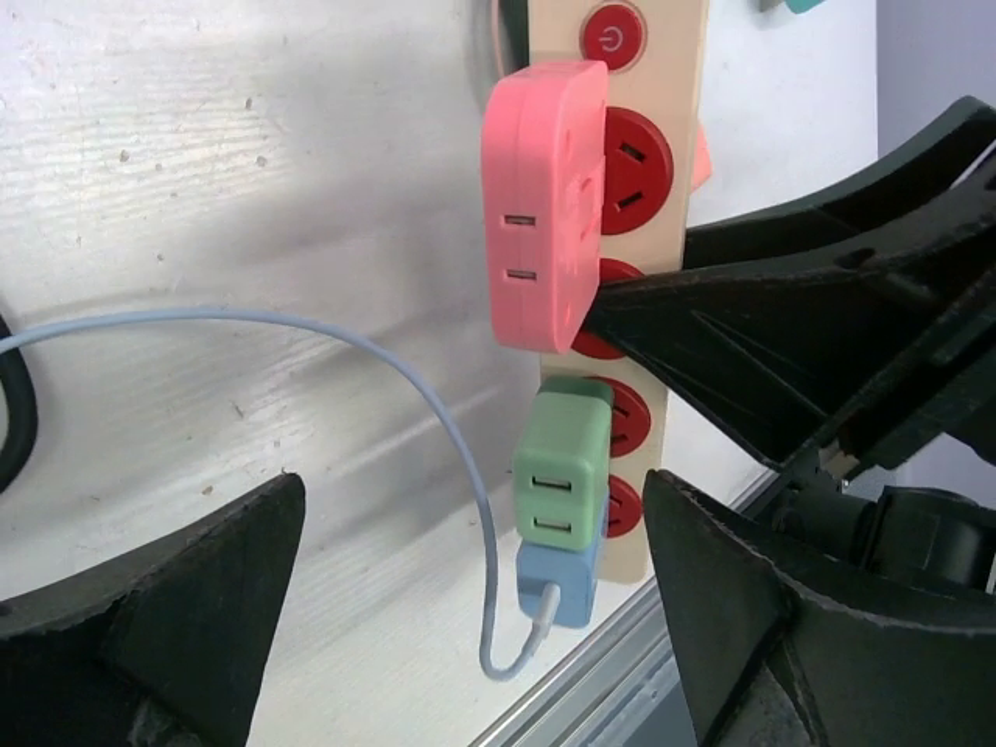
(1) How far apart are the jaw tips and the green adapter at 562,452? Reply in plain English.
Solution: It measures 4.4 centimeters.
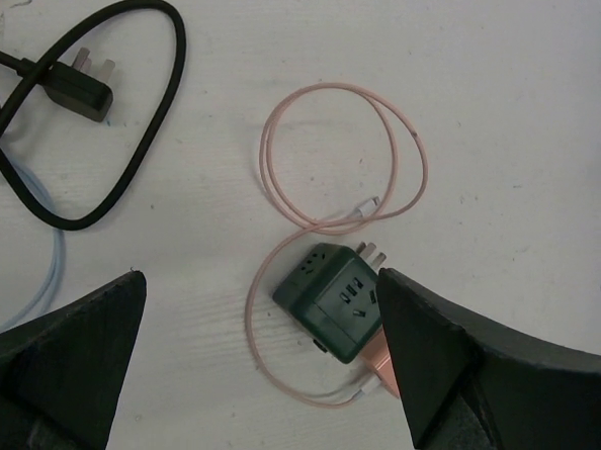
(2) How far apart are the jaw tips and the plug at 82,93? Reply in plain English.
Solution: It measures 16.7 centimeters.
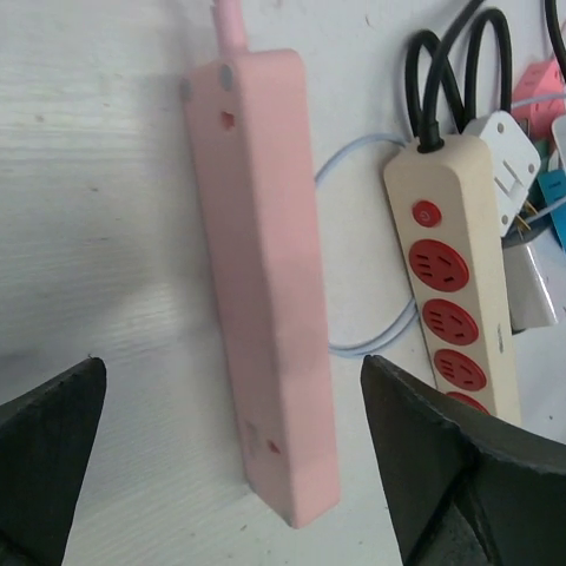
(3) How far apart are the jaw tips and the white adapter at 515,153? Reply in plain English.
Solution: It measures 23.0 centimeters.
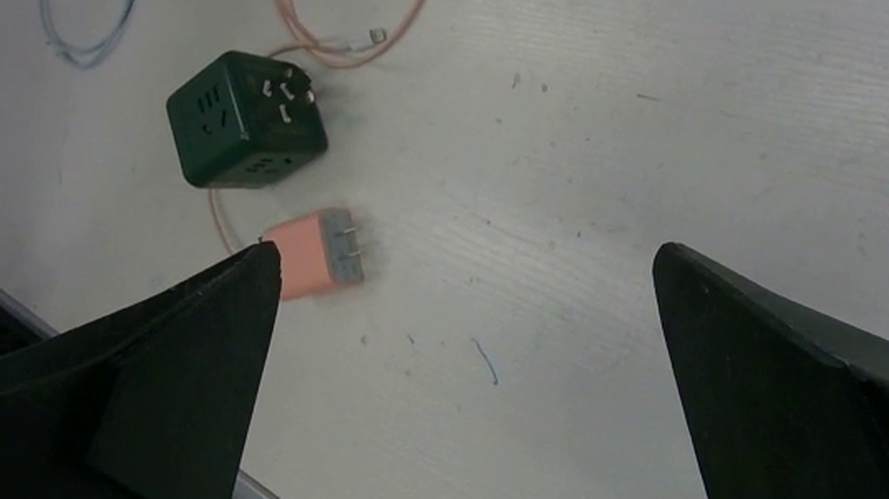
(4) How far apart are the jaw tips and the dark green cube plug? Reply in plain English.
Solution: It measures 21.0 centimeters.
